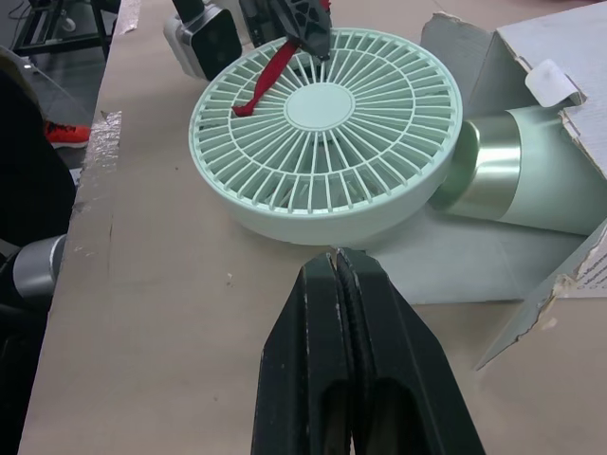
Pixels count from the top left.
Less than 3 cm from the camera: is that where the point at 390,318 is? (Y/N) N
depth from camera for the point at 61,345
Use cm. 19.8 cm
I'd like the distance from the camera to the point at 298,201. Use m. 0.174 m
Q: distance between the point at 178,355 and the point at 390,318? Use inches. 6.3 in
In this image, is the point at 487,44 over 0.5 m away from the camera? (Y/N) N
